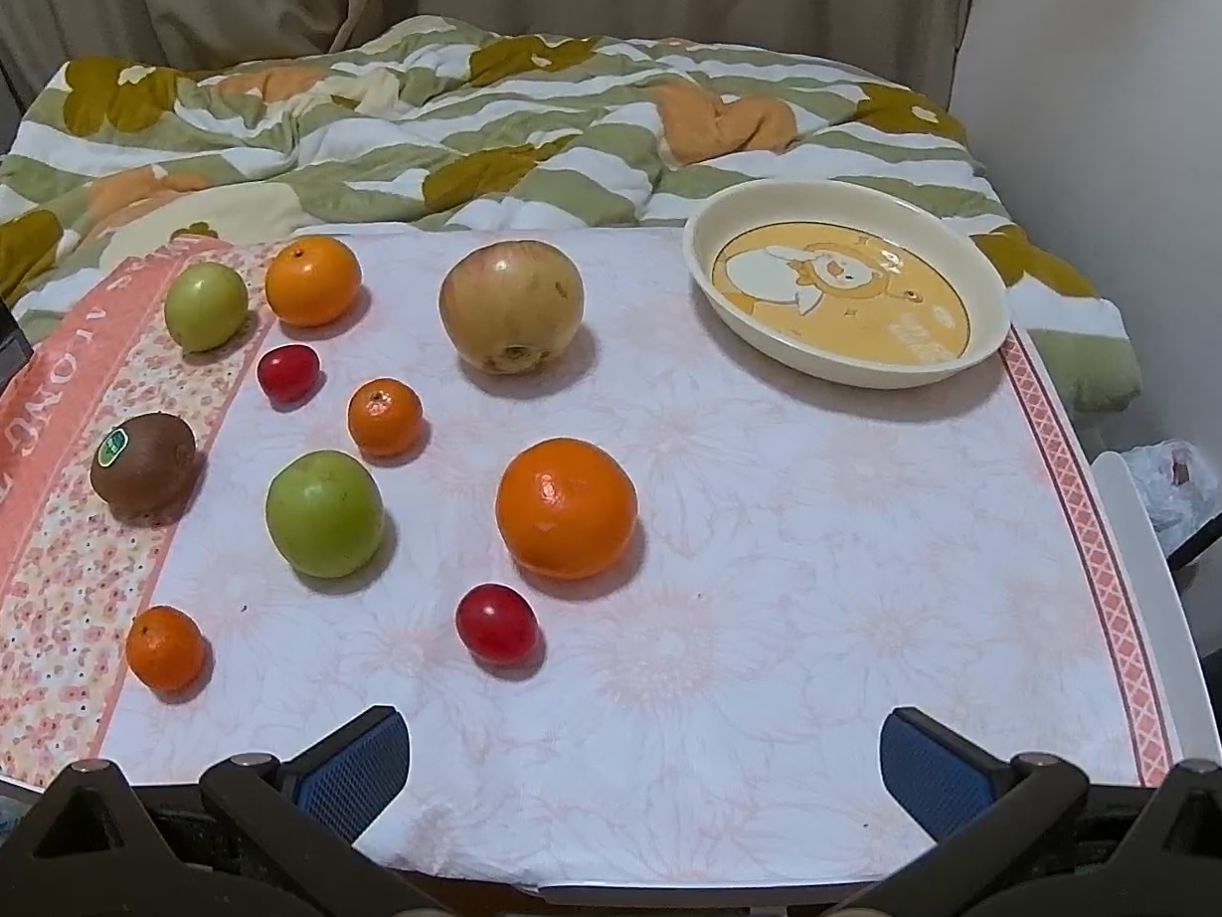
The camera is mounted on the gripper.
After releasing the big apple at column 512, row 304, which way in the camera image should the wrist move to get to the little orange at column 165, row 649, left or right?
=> Left
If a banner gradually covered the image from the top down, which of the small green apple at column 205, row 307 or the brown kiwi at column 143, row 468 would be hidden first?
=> The small green apple
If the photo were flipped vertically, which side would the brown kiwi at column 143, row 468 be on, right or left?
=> Left
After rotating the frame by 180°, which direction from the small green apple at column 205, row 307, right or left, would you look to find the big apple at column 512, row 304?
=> Left
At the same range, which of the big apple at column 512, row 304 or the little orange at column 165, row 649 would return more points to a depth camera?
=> The big apple
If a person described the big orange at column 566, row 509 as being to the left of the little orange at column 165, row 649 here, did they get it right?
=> No
